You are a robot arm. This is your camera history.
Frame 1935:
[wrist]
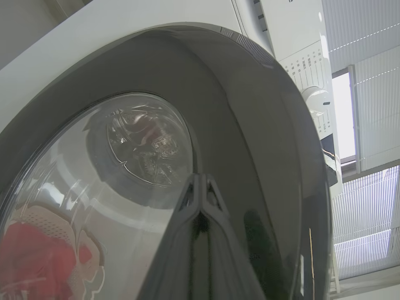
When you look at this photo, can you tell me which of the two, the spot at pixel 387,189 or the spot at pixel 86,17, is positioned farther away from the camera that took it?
The spot at pixel 387,189 is further.
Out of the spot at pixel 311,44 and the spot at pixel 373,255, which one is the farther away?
The spot at pixel 373,255 is more distant.
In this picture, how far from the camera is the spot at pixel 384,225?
Its depth is about 1.85 meters.
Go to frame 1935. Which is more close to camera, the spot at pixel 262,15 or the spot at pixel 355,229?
The spot at pixel 262,15, by the look of it.
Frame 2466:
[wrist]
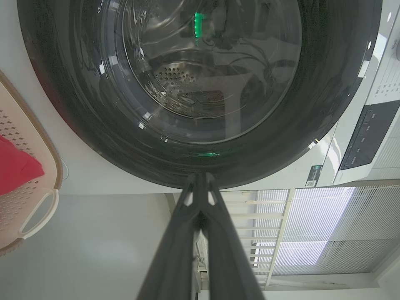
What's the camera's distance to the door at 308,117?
The door at 308,117 sits about 0.33 meters away.
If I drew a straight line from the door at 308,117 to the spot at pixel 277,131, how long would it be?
Around 0.05 meters.
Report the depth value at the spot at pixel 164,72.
Approximately 0.36 meters.
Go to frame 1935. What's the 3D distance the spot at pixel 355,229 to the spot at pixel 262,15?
Straight line: 2.31 meters.
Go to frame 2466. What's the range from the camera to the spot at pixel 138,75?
Depth: 0.37 meters.
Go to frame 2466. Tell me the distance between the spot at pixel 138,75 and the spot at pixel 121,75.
It's about 0.03 meters.
